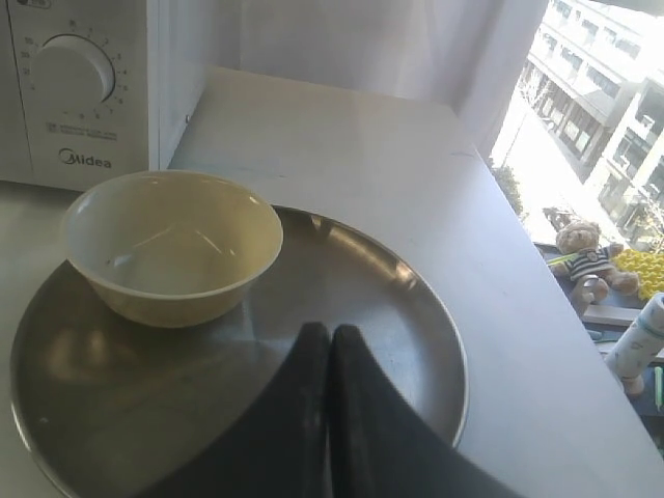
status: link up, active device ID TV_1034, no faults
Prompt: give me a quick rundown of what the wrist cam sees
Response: A cream bowl sits on a large round dark metallic plate on a white surface, with part of a Midea appliance behind it on the left. On the right there's a teddy bear and some other items by a bright window with buildings outside. The dark gripper is at the bottom of the frame.

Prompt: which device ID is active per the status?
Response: The active device ID is TV_1034.

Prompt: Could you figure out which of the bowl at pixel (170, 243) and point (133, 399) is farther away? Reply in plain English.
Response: The more distant is the bowl at pixel (170, 243).

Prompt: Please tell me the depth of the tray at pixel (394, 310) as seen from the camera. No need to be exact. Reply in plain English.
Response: 36 cm from the camera.

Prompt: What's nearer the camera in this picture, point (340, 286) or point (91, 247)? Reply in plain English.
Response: Point (91, 247) is nearer.

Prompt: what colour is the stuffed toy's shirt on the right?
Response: It's striped in dark and white.

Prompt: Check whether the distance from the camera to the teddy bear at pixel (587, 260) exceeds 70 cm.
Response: yes

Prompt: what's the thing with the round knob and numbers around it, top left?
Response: It's a Midea appliance, most likely a microwave.

